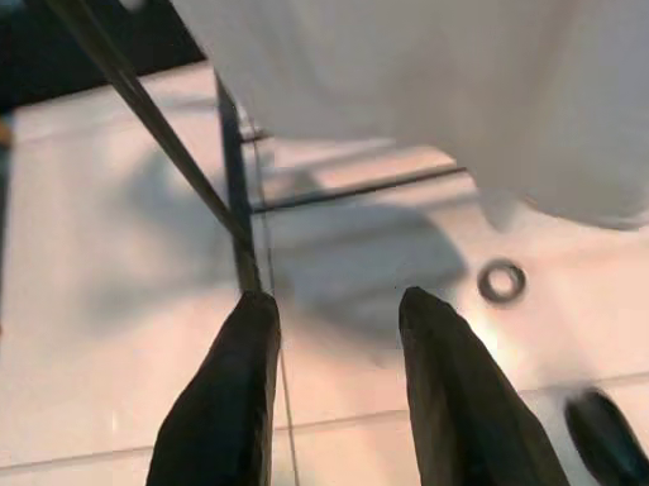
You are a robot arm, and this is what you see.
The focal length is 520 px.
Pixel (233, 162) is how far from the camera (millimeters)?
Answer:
758mm
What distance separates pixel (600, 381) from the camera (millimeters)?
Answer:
647mm
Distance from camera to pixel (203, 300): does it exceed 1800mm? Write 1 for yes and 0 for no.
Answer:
0
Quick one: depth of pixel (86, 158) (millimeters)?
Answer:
825mm
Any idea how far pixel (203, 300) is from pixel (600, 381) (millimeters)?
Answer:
533mm
